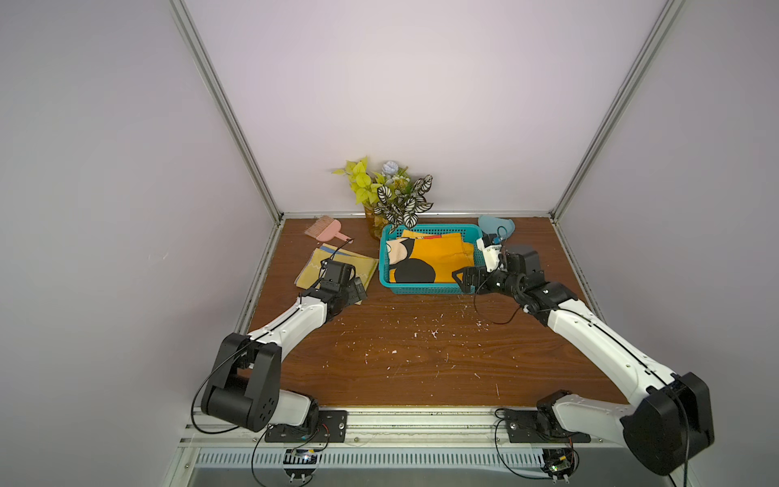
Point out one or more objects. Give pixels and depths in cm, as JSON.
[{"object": "artificial potted plant", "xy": [393, 197], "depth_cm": 93.6}]
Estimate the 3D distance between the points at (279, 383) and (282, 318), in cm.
11.5
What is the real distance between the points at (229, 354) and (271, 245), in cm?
80.6
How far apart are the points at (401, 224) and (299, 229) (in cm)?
49.1
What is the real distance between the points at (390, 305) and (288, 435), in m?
0.436
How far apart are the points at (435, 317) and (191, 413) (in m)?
0.665
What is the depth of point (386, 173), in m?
0.995
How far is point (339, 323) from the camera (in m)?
0.934
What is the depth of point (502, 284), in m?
0.674
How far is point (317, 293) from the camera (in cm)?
66.2
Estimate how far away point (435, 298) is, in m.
0.985
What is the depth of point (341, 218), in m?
1.216
